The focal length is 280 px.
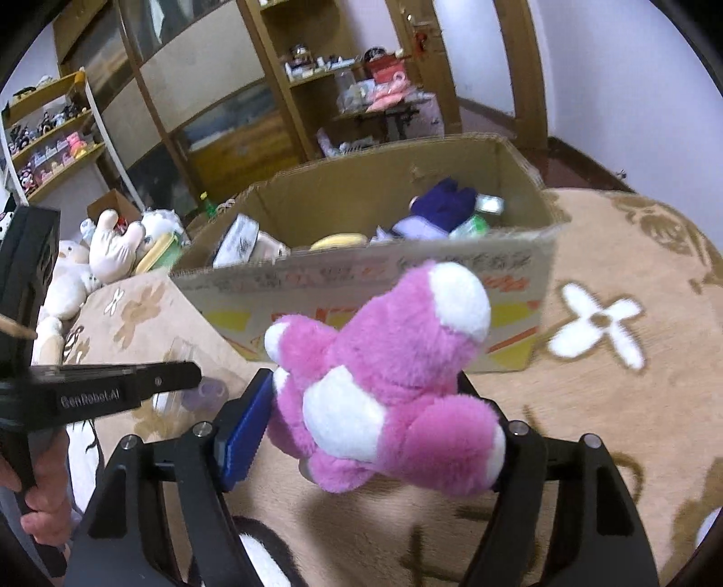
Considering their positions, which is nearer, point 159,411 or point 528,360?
point 528,360

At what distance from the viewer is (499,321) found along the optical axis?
0.128 meters

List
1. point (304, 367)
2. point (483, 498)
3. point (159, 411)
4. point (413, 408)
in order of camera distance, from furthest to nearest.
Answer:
point (159, 411)
point (483, 498)
point (304, 367)
point (413, 408)

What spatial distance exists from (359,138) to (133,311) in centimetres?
131.2

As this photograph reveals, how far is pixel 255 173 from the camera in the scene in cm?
128.7

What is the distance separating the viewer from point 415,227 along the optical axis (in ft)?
0.659

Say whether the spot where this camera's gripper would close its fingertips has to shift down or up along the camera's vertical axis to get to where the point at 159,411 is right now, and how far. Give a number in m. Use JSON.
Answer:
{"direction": "down", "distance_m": 0.084}

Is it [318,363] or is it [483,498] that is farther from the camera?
[483,498]

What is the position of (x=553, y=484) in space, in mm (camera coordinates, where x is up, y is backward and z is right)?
(-103, -102, 108)

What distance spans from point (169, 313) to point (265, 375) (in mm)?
354

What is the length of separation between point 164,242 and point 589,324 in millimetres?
1027

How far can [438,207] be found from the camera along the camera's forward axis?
199 millimetres

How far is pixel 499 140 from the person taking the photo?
0.172 meters

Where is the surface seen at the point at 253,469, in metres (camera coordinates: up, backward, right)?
(-0.122, -0.164, -0.077)

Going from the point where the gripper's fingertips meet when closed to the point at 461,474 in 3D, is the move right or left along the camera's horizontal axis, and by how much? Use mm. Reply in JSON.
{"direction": "right", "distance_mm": 25}

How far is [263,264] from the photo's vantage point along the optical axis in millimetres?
133

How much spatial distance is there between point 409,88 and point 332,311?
1072mm

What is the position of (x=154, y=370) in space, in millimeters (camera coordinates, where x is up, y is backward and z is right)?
(-42, -131, -124)

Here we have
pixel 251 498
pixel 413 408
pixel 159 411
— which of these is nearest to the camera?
pixel 413 408

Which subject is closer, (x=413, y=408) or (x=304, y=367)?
(x=413, y=408)

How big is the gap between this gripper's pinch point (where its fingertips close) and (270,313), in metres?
0.074

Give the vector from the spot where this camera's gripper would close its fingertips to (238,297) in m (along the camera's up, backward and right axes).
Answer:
(0.038, -0.034, -0.077)

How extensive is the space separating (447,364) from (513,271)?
6.3cm

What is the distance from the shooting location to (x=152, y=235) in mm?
777

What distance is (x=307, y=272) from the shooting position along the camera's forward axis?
0.132m

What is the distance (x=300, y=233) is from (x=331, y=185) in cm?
7.2

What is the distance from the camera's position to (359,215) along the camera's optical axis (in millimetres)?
263
